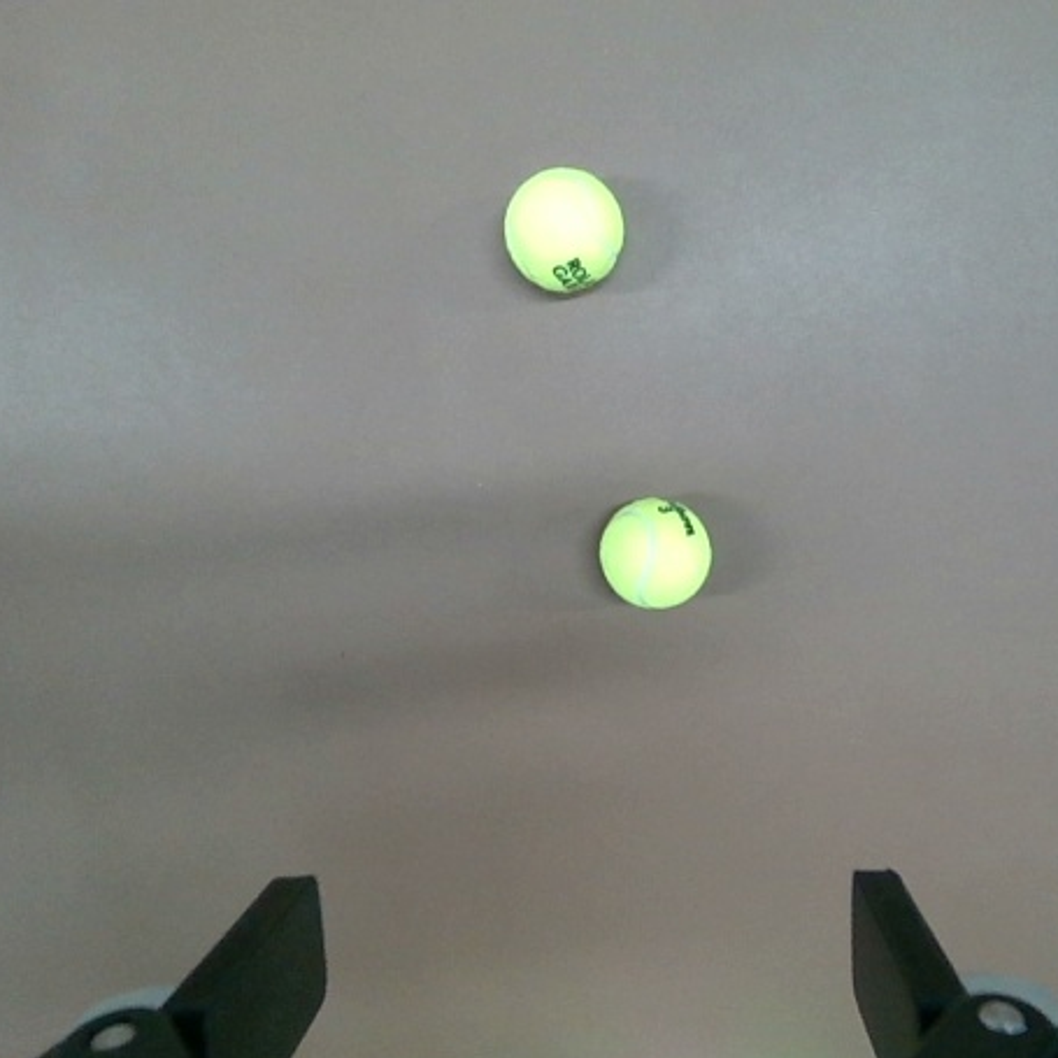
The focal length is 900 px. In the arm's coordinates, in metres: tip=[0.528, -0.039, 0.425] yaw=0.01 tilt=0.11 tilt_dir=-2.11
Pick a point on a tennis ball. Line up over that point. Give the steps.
Tennis ball: at (561, 226)
Where the gripper would land: (657, 534)
Error right in the image ~ -0.049 m
Error up in the image ~ 0.171 m
Image right, in the arm's axes = (cos(yaw), sin(yaw)) = (cos(0.01), sin(0.01)) = (1.000, 0.010)
Image up, in the arm's axes = (-sin(yaw), cos(yaw)) = (-0.010, 1.000)
Move = error right * image right + error up * image up = -0.049 * (1.000, 0.010) + 0.171 * (-0.010, 1.000) = (-0.051, 0.171) m
Goal = tip + move = (0.528, -0.039) + (-0.051, 0.171) = (0.477, 0.132) m
Length of the move = sqrt((-0.051)**2 + 0.171**2) = 0.178 m
Already lined up (within 0.02 m)? 0.178 >= 0.02, so no
